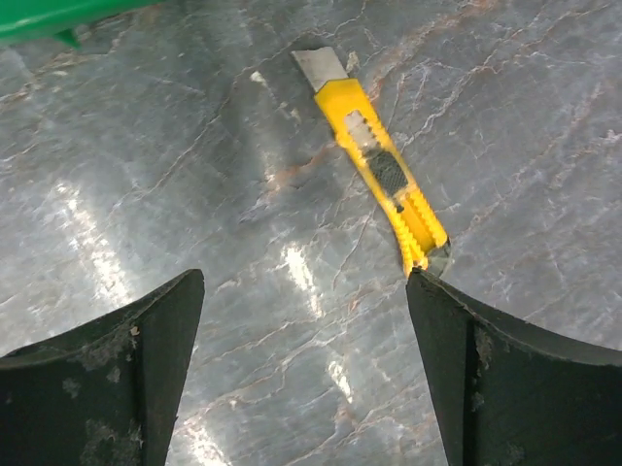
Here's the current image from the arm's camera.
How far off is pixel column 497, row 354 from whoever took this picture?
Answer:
3.2 inches.
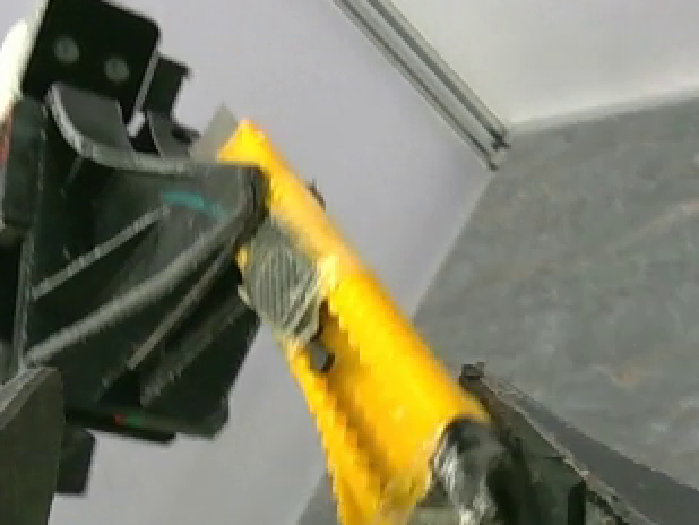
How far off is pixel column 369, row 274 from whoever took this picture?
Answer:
6.0 inches.
